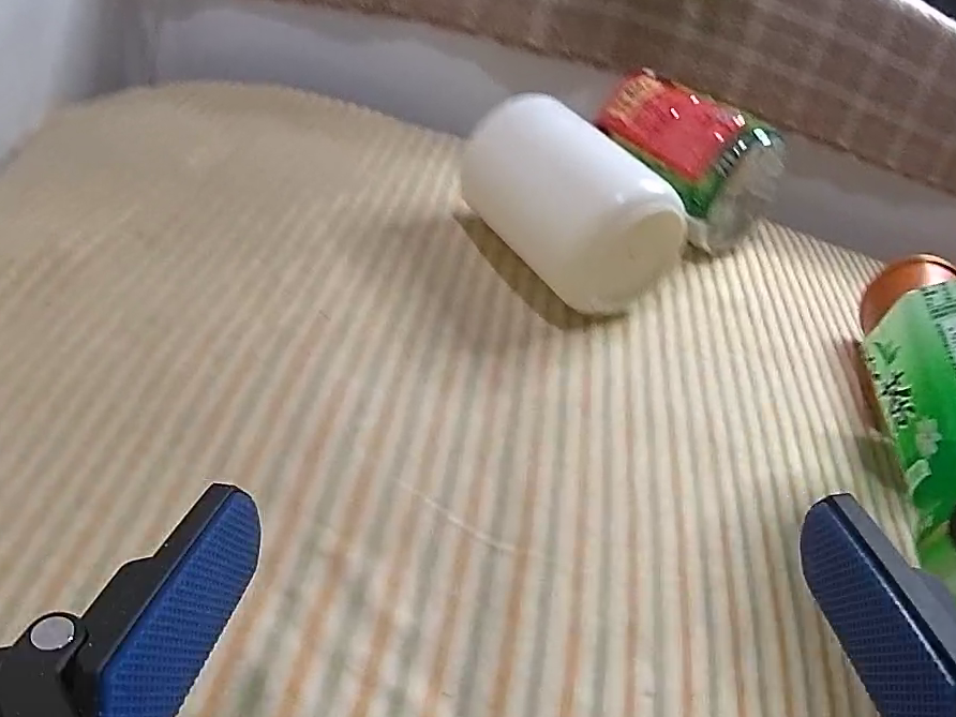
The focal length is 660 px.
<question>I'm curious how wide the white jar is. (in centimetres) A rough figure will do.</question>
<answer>7</answer>
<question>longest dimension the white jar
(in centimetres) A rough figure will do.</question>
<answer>11</answer>
